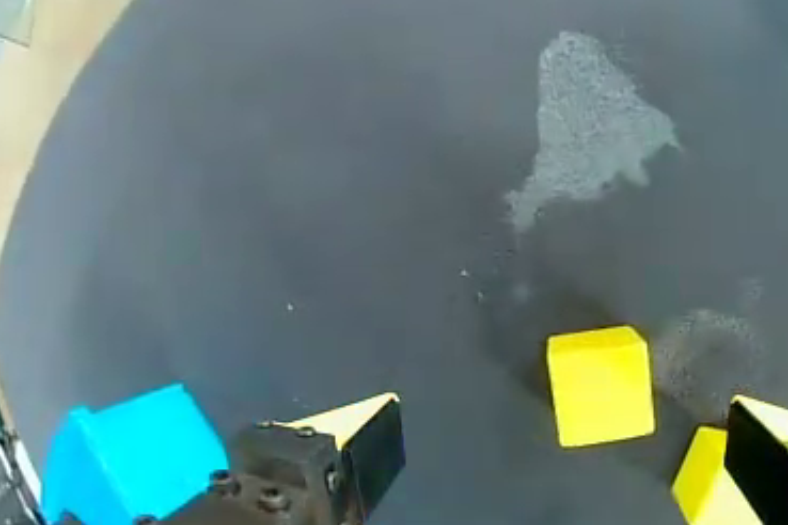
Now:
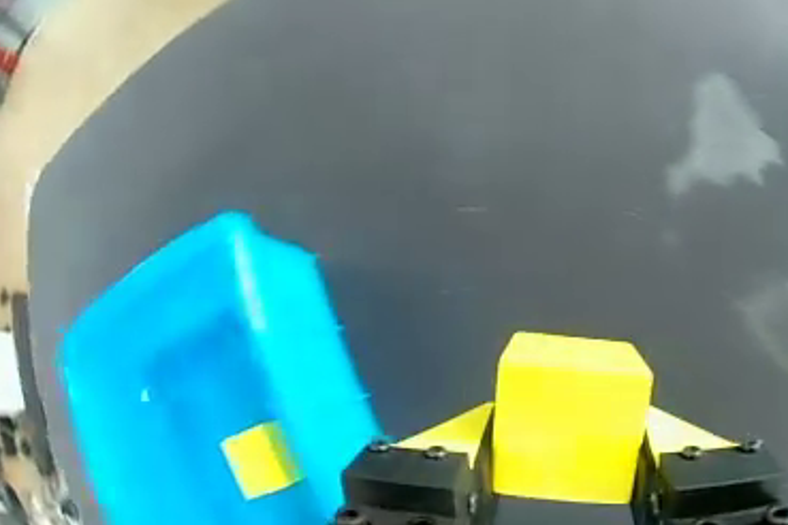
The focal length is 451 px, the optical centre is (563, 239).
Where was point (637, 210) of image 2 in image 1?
[469, 263]
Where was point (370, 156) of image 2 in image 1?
[189, 261]
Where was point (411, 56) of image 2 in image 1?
[195, 128]
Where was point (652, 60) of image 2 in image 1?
[461, 36]
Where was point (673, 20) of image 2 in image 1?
out of view
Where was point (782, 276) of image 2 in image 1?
[692, 303]
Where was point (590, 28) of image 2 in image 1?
[376, 17]
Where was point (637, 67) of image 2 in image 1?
[441, 53]
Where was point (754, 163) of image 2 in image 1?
[631, 150]
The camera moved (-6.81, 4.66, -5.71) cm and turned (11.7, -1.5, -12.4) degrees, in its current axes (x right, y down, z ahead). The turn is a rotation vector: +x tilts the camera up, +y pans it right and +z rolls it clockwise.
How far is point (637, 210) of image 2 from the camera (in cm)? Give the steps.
Same point in image 1: (469, 263)
Lens distortion: small
With the camera's turn undone = (469, 263) rotated by (-11.7, 1.5, 12.4) degrees = (466, 336)
Disparity in x = 466 - 637 = -171 px
Pixels from centre = 466 - 563 = -97 px
Depth = (focal length * move right - pixels from centre * move ahead) / disparity = (451 * (-6.81) - (-97) * (-5.71)) / (-171) = (-3071.31 - 553.87) / (-171) = -3625.18 / (-171) = 21.2 cm
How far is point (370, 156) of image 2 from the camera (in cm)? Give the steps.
Same point in image 1: (189, 261)
Lens distortion: too large to triangulate
Estimated depth: about 21.1 cm
